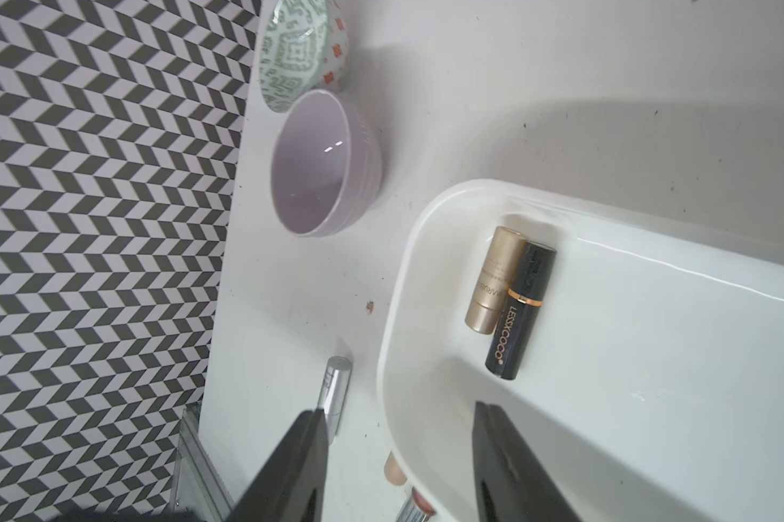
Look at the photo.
Left or right: where is the green-patterned bowl located at column 305, row 45 relative to the jaws? -> Left.
Left or right: where is the round lilac bowl located at column 326, row 158 relative to the jaws? -> Left.
How much further along its pointing direction must the tool tip go to reach the level of the round lilac bowl located at column 326, row 158? Report lengths in cm. -> 26 cm.
In the gripper's own coordinates, how far up or down is the green-patterned bowl located at column 305, row 45 from its approach axis? Report lengths in cm. -> Up by 7 cm.
